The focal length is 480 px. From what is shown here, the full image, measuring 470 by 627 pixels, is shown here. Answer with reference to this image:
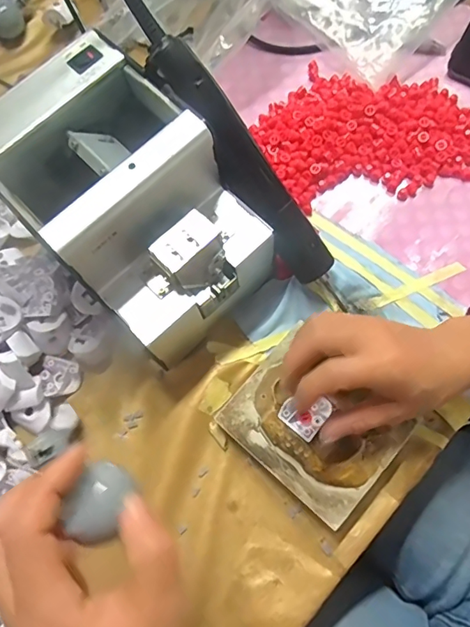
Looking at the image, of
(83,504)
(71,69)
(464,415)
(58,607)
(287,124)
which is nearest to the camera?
(58,607)

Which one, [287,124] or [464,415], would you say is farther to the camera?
[287,124]

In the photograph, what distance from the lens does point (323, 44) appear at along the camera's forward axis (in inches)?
19.43

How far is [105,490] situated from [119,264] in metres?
0.170

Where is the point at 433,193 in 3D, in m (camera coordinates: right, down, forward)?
(0.181, -0.109, 0.440)

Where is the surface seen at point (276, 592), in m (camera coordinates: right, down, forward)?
(0.030, 0.199, 0.345)

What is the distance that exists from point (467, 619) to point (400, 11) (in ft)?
1.805

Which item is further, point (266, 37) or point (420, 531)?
point (266, 37)

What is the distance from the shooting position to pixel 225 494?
370mm

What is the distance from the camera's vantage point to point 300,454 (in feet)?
1.129

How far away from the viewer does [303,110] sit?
1.524 ft

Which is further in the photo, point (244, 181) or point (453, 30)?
point (453, 30)

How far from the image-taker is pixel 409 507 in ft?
1.378

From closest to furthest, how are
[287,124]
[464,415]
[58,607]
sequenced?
[58,607], [464,415], [287,124]

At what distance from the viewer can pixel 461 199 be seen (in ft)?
1.437

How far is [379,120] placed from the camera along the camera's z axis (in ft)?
1.499

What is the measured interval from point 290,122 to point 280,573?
387 millimetres

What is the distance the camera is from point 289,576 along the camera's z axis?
1.144 ft

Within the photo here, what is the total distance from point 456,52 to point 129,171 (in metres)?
0.395

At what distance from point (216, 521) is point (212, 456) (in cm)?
4.8

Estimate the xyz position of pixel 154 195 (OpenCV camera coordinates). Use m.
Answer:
(-0.052, -0.077, 0.315)

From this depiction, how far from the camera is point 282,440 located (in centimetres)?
34.9

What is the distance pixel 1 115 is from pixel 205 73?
0.141 m
